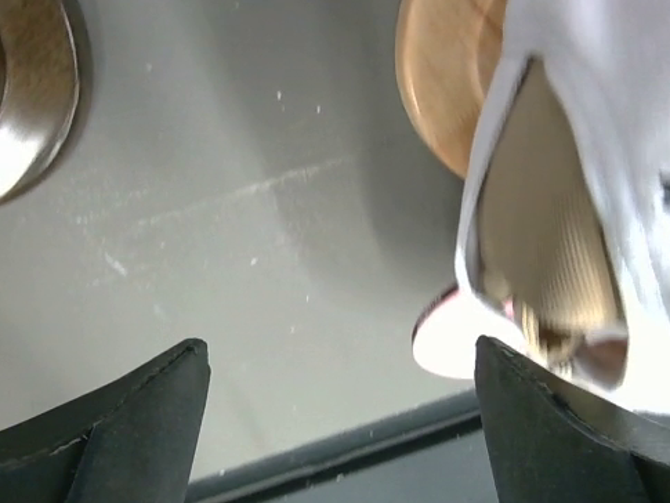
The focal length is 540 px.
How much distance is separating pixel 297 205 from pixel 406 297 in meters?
0.092

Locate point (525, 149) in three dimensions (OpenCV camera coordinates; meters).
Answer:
(0.045, -0.024, 0.129)

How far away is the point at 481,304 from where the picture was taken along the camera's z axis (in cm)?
15.9

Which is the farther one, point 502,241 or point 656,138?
point 502,241

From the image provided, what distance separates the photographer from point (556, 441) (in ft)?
0.294

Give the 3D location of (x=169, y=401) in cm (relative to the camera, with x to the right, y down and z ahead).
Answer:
(-3.6, 3.2, 11.4)

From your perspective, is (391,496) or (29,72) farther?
(391,496)

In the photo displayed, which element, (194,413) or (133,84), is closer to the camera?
(194,413)

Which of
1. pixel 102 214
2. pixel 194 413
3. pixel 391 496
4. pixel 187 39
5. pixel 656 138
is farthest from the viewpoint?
pixel 391 496

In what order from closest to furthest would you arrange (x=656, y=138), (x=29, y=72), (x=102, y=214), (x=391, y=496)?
(x=656, y=138), (x=29, y=72), (x=102, y=214), (x=391, y=496)

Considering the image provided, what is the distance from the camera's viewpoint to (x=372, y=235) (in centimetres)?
31.7

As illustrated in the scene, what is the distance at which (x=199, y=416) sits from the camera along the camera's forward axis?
0.140 m

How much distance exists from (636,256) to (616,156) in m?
0.020

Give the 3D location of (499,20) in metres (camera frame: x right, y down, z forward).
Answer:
(0.080, -0.112, 0.267)

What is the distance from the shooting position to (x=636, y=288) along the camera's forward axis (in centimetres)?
10.7

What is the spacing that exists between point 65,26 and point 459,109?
188 mm

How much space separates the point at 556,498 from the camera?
0.090m

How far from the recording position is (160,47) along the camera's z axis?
26.3 cm

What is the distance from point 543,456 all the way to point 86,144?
0.259m

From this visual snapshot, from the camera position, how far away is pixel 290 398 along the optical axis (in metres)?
0.356

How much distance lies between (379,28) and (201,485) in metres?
0.319

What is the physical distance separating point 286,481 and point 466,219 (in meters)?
0.301

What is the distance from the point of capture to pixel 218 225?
30.2 centimetres
